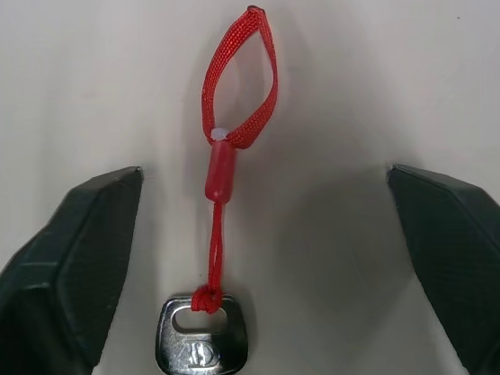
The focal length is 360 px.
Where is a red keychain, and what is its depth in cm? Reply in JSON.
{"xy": [214, 352], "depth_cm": 8.8}
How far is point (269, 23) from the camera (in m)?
0.120
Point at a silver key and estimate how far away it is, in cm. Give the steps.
Pixel: (184, 352)
Edge pixels: (156, 335), (246, 335)
Size in pixels = 246 - 156 = 90 px
True size ≈ 2.3 cm
Distance = focal length × true size / size in pixels = 360 × 2.3 / 90 = 9.2 cm
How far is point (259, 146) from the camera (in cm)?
10.6
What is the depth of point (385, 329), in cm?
8.7
